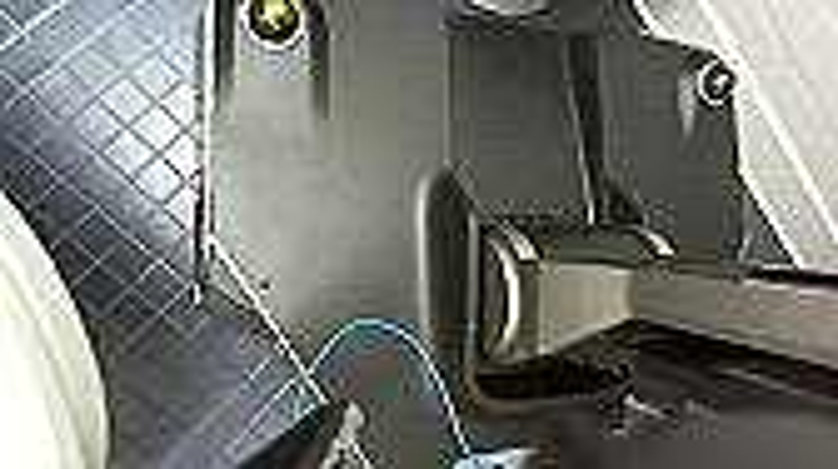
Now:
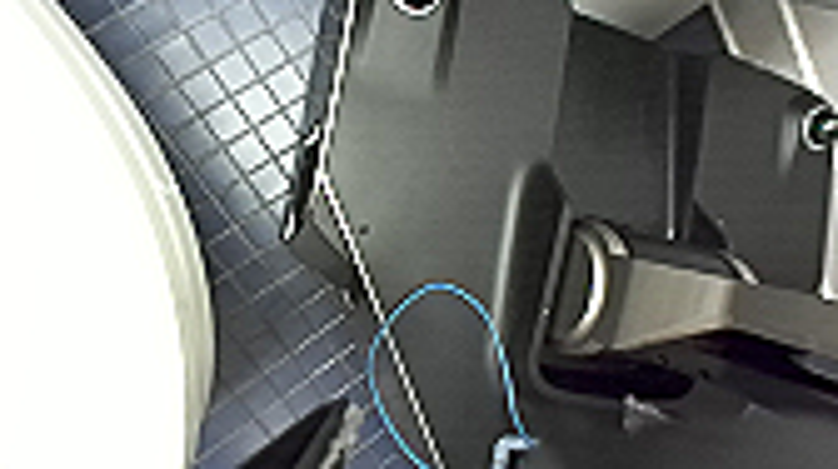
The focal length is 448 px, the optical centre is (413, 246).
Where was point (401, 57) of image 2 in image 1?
[272, 94]
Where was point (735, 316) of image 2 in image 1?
[636, 307]
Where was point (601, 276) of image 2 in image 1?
[514, 283]
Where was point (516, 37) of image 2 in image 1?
[392, 50]
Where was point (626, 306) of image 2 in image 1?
[540, 312]
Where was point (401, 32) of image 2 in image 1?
[267, 69]
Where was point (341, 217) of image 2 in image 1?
[239, 276]
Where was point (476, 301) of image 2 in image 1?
[402, 331]
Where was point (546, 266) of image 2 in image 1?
[463, 281]
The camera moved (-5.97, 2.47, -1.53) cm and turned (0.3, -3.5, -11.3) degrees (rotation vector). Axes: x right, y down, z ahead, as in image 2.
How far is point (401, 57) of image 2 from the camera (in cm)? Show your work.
Same point in image 1: (272, 94)
Lens distortion: small
Without the rotation = (272, 94) rotated by (-0.3, 3.5, 11.3) degrees = (333, 77)
Shift in x = 333 − 401 = -68 px
Pixels from centre = 333 − 413 = -80 px
Depth = (focal length × move right − pixels from centre × move ahead) / shift = (448 × (-5.97) − (-80) × (-1.53)) / (-68) = (-2674.56 − 122.4) / (-68) = -2796.96 / (-68) = 41.1 cm
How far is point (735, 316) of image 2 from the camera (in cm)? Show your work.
Same point in image 1: (636, 307)
Lens distortion: small
Without the rotation = (636, 307) rotated by (-0.3, 3.5, 11.3) degrees = (654, 358)
Shift in x = 654 − 735 = -81 px
Pixels from centre = 654 − 413 = 241 px
Depth = (focal length × move right − pixels from centre × move ahead) / shift = (448 × (-5.97) − 241 × (-1.53)) / (-81) = (-2674.56 − (-368.73)) / (-81) = -2305.83 / (-81) = 28.5 cm
